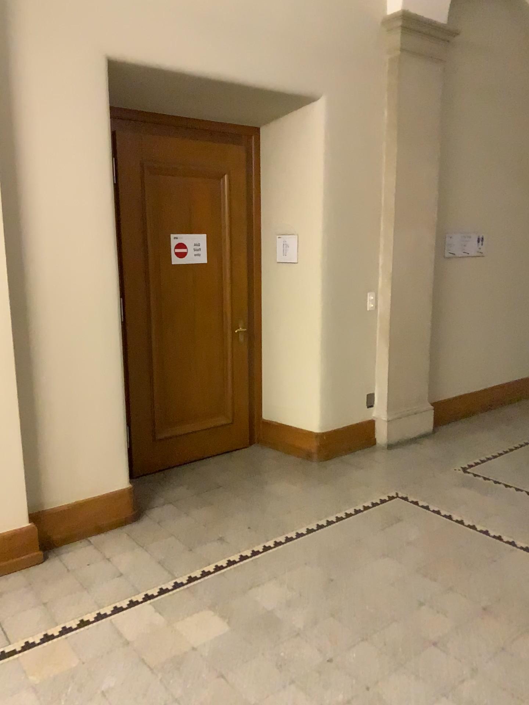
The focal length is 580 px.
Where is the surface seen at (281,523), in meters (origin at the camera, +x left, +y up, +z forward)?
(-0.11, -1.08, 3.52)

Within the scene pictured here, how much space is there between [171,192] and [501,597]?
3157mm

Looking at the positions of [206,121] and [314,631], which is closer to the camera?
[314,631]

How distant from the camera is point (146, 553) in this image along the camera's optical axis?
10.4ft

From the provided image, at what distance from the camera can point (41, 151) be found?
2963mm

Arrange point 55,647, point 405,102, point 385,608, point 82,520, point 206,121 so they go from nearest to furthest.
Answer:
1. point 55,647
2. point 385,608
3. point 82,520
4. point 206,121
5. point 405,102

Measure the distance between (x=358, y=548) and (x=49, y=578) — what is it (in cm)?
163

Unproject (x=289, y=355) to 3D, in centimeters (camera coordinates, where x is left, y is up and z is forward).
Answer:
(-20, -8, 459)

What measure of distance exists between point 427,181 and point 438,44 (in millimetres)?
1059

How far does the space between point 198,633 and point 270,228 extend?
2.99 metres

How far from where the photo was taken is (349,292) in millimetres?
4547

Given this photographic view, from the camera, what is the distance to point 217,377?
4.58 m

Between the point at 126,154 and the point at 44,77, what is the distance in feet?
3.09

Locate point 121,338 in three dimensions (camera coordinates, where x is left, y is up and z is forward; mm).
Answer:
(888, 38, 3645)

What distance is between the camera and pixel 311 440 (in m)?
4.48

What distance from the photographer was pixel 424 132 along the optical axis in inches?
182

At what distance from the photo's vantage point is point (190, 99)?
3768mm

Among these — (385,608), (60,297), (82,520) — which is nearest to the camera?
(385,608)

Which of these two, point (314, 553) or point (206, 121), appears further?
point (206, 121)

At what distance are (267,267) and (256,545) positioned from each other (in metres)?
2.22

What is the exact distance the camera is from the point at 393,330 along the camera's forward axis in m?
4.67

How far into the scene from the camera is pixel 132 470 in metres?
4.16

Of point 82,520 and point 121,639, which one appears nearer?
point 121,639
